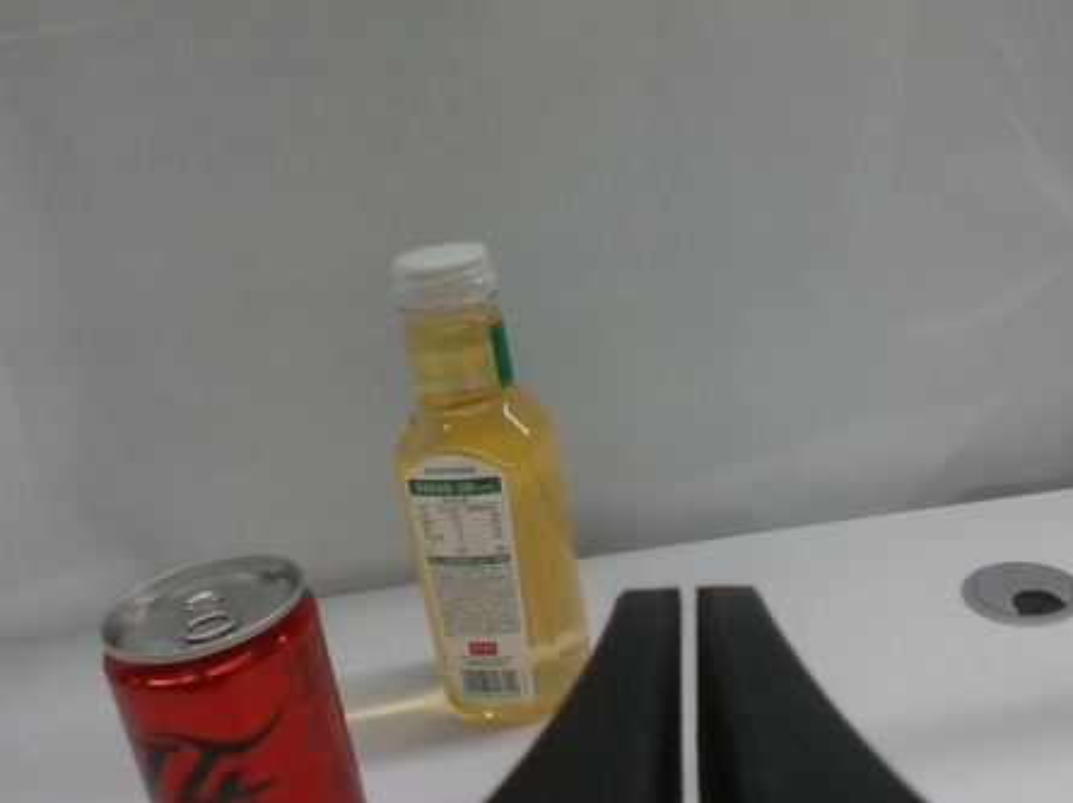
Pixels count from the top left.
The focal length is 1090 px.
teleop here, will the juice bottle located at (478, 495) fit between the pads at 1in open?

no

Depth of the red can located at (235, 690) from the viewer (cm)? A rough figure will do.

31cm

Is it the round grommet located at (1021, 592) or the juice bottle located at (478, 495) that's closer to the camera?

the juice bottle

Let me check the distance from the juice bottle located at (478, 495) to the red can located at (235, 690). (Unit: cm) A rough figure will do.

14cm

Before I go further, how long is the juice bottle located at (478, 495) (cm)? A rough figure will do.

21cm

